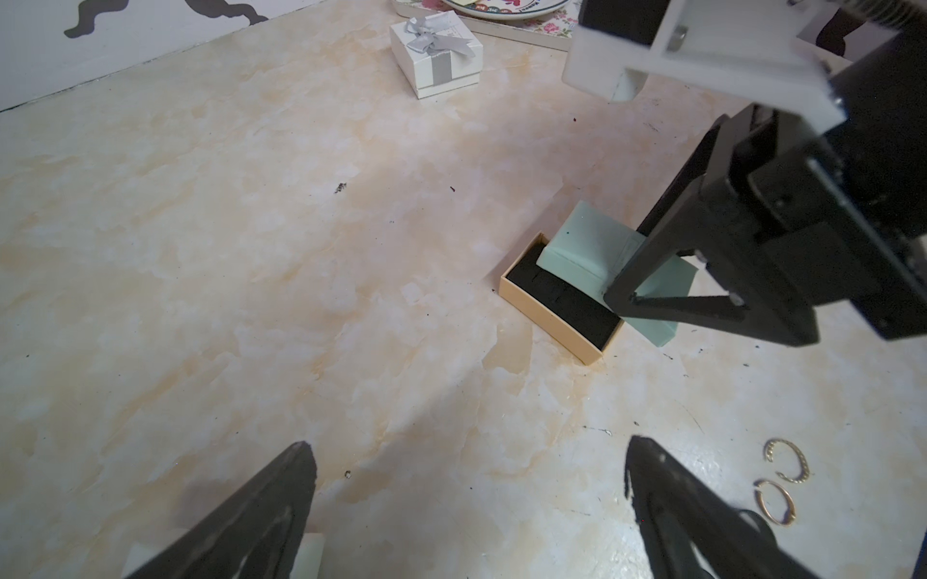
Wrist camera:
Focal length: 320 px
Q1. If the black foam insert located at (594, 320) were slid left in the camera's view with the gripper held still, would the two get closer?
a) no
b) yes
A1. b

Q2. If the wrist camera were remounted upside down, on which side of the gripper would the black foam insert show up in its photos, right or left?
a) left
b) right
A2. a

